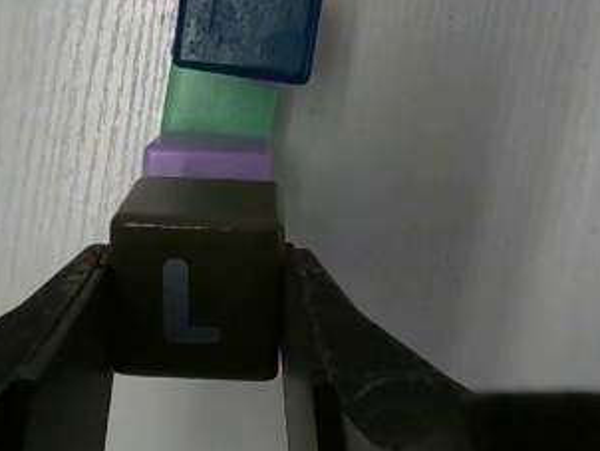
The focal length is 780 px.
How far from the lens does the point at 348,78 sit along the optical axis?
0.784 ft

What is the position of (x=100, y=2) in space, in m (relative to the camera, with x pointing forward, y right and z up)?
(0.231, -0.061, 0.068)

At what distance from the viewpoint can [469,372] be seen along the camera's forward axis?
0.856ft

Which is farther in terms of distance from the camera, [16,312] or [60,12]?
[60,12]

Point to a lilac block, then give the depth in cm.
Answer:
[207, 157], 17.7 cm

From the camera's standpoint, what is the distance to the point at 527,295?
0.256 meters

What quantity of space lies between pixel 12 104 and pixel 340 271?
11.6 centimetres

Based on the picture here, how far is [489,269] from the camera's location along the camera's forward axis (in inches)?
9.99

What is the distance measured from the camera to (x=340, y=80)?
0.239 meters

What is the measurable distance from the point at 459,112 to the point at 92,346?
159 millimetres

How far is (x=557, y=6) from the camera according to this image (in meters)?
0.237

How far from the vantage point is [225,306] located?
133mm

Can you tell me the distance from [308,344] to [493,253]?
0.162m

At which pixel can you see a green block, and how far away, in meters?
(225, 110), 0.209 meters

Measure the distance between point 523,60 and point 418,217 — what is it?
0.057m

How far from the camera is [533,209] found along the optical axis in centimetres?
25.0

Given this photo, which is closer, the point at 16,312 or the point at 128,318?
the point at 16,312

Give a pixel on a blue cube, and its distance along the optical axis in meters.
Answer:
(253, 4), 0.162 meters

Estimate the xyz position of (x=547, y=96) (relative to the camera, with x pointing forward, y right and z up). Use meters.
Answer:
(0.243, 0.075, 0.040)

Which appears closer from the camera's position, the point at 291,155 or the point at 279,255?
the point at 279,255

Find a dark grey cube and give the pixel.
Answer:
(193, 326)
